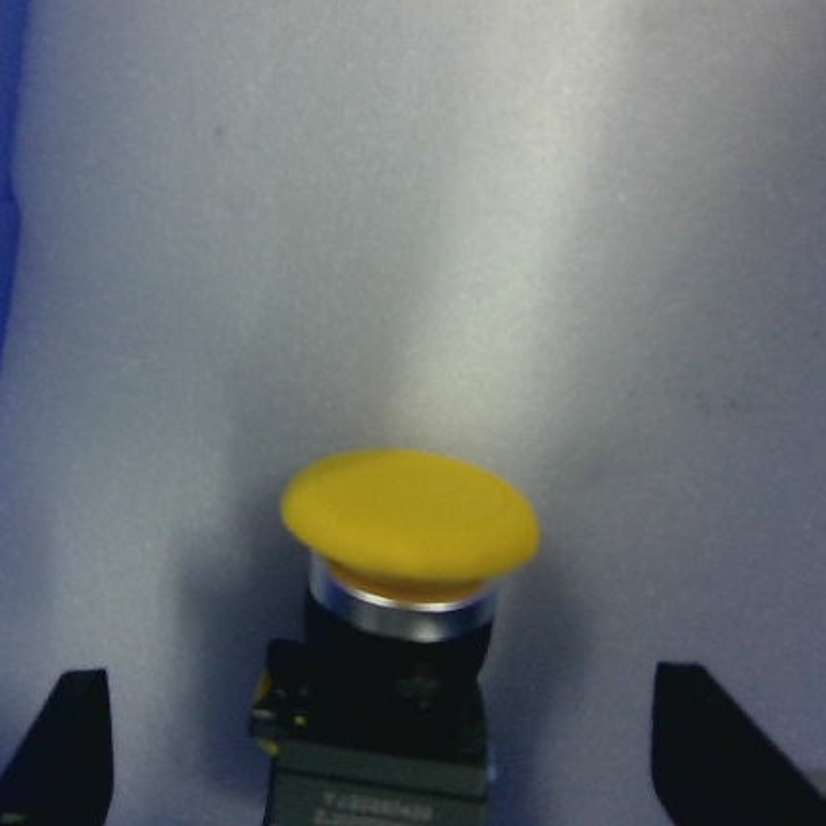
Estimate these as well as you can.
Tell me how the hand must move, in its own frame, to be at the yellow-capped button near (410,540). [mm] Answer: Right by 2 mm / up by 36 mm / back by 29 mm.
